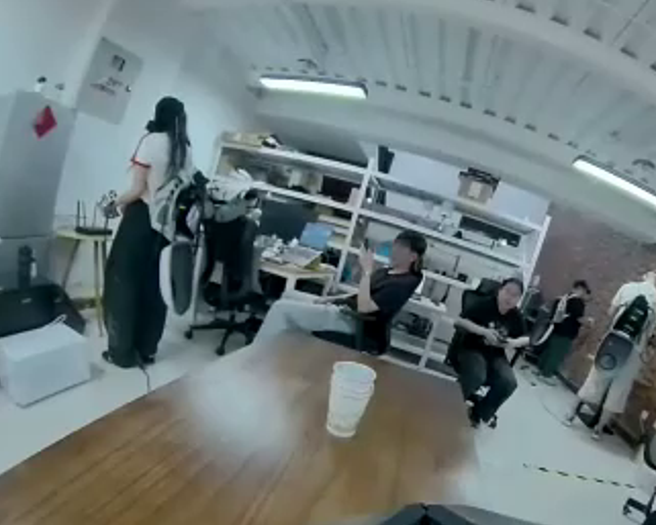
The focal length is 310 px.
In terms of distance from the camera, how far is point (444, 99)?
126.77 inches

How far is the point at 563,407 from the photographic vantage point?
2.56 metres

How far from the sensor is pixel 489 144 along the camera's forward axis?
3347mm

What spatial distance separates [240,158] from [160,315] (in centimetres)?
267.4

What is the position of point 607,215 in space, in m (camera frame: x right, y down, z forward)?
(3.375, -0.825, 2.910)

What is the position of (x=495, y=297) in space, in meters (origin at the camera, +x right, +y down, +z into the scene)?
(1.235, 0.219, 2.068)

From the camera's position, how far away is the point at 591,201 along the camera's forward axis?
298.0cm

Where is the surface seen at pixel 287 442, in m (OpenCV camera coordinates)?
(-0.077, 0.272, 0.437)

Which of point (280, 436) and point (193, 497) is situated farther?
point (280, 436)

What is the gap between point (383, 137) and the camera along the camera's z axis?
3.83m

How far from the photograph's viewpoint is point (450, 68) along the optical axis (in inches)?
104.51

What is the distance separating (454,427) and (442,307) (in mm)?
2258

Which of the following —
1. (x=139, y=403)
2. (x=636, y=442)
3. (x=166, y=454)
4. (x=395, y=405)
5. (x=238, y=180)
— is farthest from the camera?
(x=238, y=180)

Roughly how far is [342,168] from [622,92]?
2697 mm

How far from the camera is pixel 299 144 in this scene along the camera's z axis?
5.15 meters

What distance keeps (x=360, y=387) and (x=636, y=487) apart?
2615mm

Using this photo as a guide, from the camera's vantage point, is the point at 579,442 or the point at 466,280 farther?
the point at 466,280

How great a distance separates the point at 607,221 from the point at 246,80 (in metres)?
4.94

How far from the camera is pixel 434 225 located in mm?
3373

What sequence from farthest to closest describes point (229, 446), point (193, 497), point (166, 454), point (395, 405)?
point (395, 405) > point (229, 446) > point (166, 454) > point (193, 497)

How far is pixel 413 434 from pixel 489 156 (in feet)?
12.22

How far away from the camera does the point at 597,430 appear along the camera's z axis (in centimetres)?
197.2

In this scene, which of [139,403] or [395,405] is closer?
[139,403]
